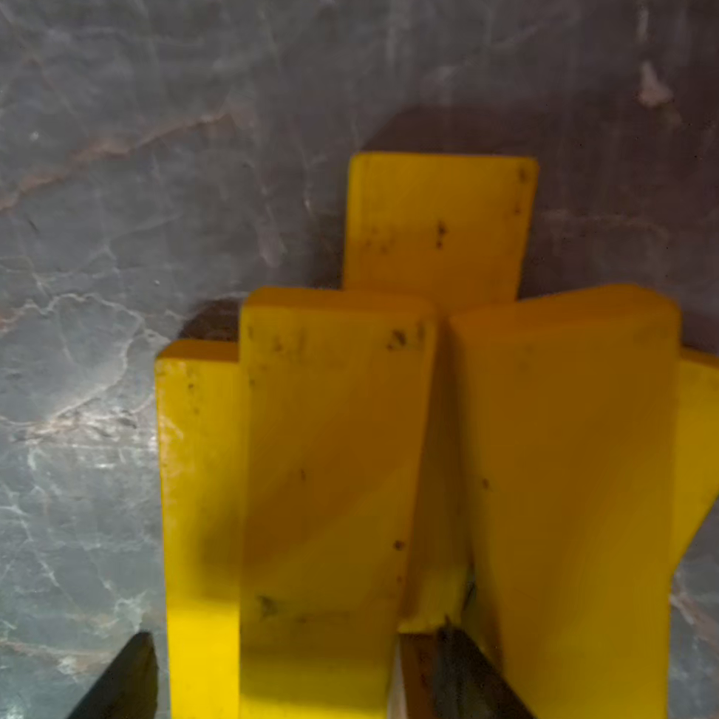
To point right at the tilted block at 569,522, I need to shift 4.5 cm to the right and 3.2 cm up.
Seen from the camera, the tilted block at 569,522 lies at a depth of 8.2 cm.
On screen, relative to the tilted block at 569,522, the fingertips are lower.
